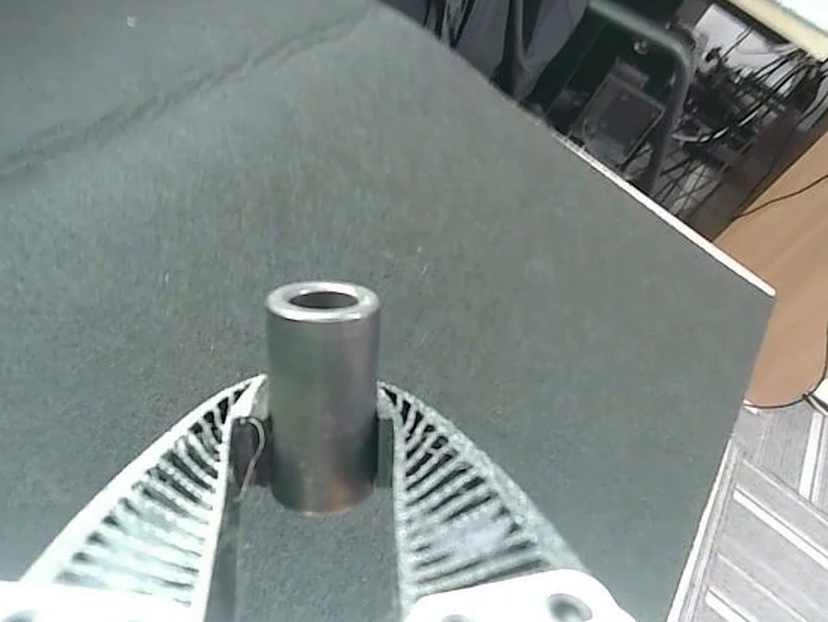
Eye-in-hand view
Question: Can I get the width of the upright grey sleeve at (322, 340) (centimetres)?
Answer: Maybe 1.9 centimetres.

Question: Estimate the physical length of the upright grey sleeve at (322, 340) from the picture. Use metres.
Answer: I'd guess 0.042 metres.

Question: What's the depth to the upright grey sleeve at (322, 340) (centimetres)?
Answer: Around 11.4 centimetres.

